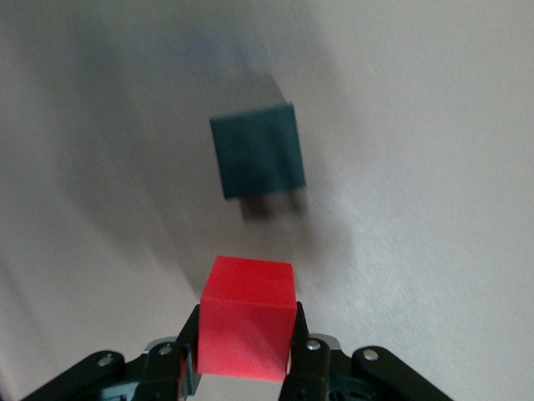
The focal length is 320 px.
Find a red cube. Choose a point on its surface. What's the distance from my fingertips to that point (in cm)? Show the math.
Where the fingertips would meet: pixel (247, 319), depth ≈ 16.4 cm
Red cube: pixel (248, 318), depth ≈ 11.9 cm
Forward = object depth − fingertip depth = 11.9 − 16.4 = -4.5 cm
Right of the fingertips ≈ 0.3 cm
Down from the fingertips ≈ -1.7 cm
Straight-line distance = √(forward² + right² + down²) = √((-4.5)² + 0.3² + (-1.7)²) = 4.8 cm
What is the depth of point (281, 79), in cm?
15.8
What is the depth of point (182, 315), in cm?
18.2
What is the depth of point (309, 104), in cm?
15.9
